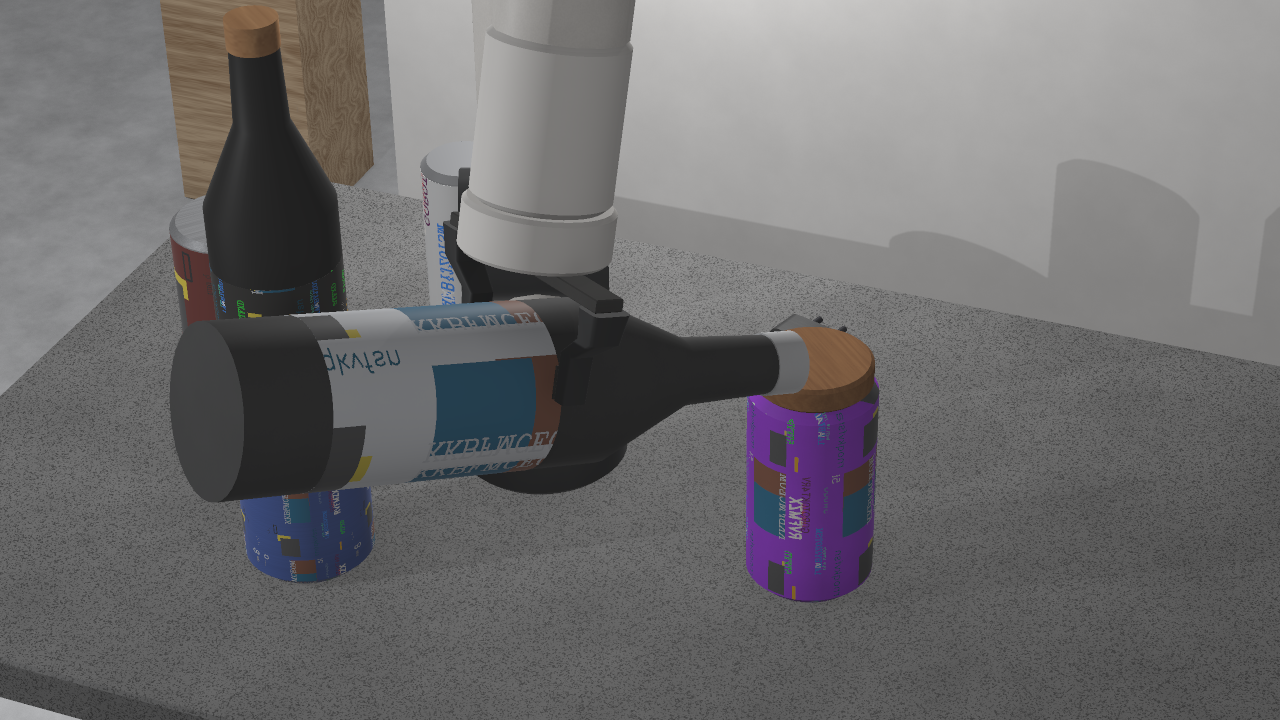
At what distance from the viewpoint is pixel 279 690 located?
1439 millimetres

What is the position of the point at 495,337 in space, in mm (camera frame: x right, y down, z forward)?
(-62, -10, 1149)

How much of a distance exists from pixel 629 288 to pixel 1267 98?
0.476 m

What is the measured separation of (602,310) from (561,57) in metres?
0.107

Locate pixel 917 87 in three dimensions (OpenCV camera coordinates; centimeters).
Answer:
(20.5, -20.1, 196.9)

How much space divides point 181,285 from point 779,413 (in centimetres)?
42.7

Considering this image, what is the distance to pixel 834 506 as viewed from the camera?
1.453 meters

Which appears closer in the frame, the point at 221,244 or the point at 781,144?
the point at 221,244

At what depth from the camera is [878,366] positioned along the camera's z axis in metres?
1.694

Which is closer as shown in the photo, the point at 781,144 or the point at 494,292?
the point at 494,292

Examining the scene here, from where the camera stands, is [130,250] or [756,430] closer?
[756,430]

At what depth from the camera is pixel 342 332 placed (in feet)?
3.663

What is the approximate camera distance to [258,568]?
1.518 meters

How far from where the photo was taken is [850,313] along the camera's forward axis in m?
1.747

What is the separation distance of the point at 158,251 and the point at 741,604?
0.552m

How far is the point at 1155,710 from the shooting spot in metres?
1.414

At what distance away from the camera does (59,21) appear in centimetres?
359.4
